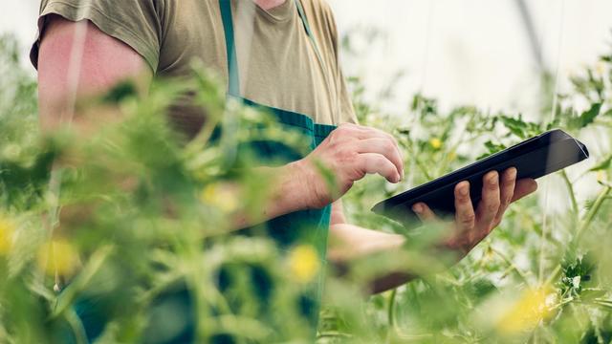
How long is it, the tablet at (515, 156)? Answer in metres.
0.23
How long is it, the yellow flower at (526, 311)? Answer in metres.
0.05
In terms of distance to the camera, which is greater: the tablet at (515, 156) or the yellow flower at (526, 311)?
tablet
